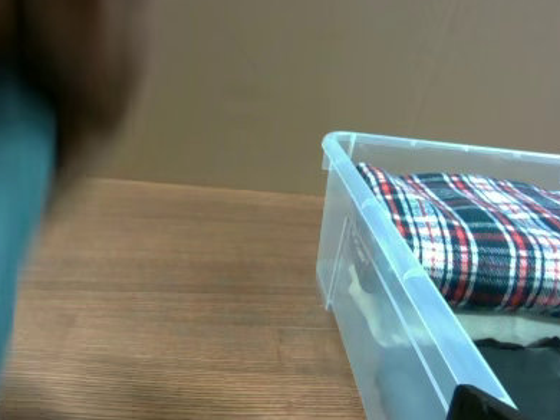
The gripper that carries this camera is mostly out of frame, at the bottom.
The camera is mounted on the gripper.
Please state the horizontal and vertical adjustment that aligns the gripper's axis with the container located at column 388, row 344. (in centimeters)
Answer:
right: 9.8, down: 10.4
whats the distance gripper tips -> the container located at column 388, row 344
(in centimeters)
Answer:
20.9
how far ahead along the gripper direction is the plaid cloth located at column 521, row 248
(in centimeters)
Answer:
18.5
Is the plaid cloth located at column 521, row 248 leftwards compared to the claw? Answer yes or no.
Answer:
no
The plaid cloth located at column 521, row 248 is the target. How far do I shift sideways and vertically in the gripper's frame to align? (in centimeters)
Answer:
right: 18.4, down: 5.6
